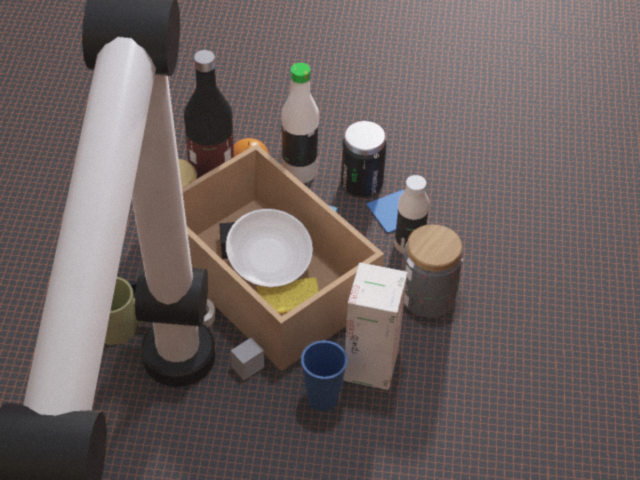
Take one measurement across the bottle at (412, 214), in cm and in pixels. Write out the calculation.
Actual span ≈ 4.7 cm
Opposite edges: (397, 213), (427, 216)
Span in the image = √((427 - 397)² + (216 - 213)²) = 30 px
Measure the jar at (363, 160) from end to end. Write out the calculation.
Actual span ≈ 12.4 cm
Opposite edges: (362, 195), (365, 122)
Span in the image = √((365 - 362)² + (195 - 122)²) = 73 px
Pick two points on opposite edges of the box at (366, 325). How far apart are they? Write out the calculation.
Actual span ≈ 7.7 cm
Opposite edges: (347, 323), (400, 329)
Span in the image = √((400 - 347)² + (329 - 323)²) = 53 px
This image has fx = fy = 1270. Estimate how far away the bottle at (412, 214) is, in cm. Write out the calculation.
Depth = focal length · actual span / span in the image = 1270 · 4.7 / 30 = 199.0 cm
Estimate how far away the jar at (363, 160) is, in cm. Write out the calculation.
Depth = focal length · actual span / span in the image = 1270 · 12.4 / 73 = 215.7 cm
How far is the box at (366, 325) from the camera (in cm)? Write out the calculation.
Depth = focal length · actual span / span in the image = 1270 · 7.7 / 53 = 184.5 cm
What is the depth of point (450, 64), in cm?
235.4
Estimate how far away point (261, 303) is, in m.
1.834
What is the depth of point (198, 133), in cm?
197.8
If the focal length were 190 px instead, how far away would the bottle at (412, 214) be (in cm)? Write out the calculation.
Depth = focal length · actual span / span in the image = 190 · 4.7 / 30 = 29.8 cm
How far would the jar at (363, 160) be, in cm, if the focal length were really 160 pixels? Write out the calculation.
Depth = focal length · actual span / span in the image = 160 · 12.4 / 73 = 27.2 cm
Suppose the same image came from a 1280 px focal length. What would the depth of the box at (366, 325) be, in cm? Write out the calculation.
Depth = focal length · actual span / span in the image = 1280 · 7.7 / 53 = 186.0 cm
